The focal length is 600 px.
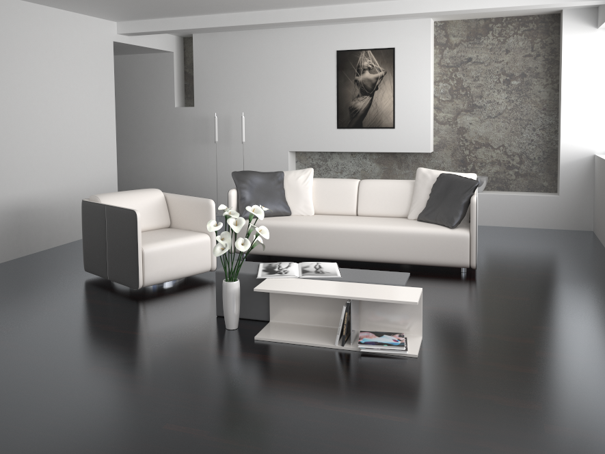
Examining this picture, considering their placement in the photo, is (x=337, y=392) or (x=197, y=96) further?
(x=197, y=96)

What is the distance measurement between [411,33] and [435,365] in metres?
4.95

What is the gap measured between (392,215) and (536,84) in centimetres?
283

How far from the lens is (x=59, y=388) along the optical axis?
311cm

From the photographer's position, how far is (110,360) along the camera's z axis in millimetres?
3441

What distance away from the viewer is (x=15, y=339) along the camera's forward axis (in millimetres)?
3756

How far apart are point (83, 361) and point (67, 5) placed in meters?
4.02

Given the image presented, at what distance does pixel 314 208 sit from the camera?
599 cm

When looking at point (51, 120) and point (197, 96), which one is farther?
point (197, 96)

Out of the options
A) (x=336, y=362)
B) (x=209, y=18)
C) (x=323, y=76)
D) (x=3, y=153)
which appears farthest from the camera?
(x=323, y=76)

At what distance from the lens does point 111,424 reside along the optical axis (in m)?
2.76

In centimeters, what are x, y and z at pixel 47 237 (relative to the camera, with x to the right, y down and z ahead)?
(-264, 11, 620)

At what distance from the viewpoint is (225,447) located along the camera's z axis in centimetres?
258

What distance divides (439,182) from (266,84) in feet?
10.9

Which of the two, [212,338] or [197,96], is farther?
[197,96]

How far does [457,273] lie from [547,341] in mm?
1526

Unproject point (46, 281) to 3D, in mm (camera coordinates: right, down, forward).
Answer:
(-2132, 449, 5028)

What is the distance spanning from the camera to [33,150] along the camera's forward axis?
5903mm

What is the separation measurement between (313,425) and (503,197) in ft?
17.0

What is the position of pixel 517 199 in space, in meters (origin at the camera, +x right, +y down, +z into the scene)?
(2.53, -0.33, 7.16)

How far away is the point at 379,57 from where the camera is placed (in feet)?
24.1

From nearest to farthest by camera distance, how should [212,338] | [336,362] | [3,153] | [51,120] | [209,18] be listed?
[336,362] < [212,338] < [3,153] < [51,120] < [209,18]

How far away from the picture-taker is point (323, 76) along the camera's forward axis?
7.63 m
